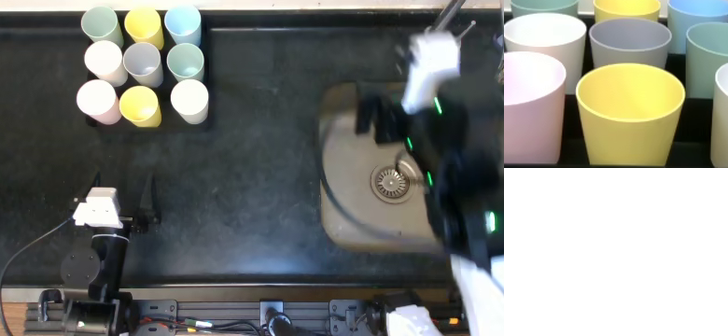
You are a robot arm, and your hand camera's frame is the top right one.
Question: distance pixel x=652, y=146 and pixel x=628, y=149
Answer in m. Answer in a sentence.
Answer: It's about 0.017 m.

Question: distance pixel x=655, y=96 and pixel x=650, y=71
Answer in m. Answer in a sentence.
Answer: It's about 0.020 m.

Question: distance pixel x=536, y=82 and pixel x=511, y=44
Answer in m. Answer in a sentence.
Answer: It's about 0.059 m.

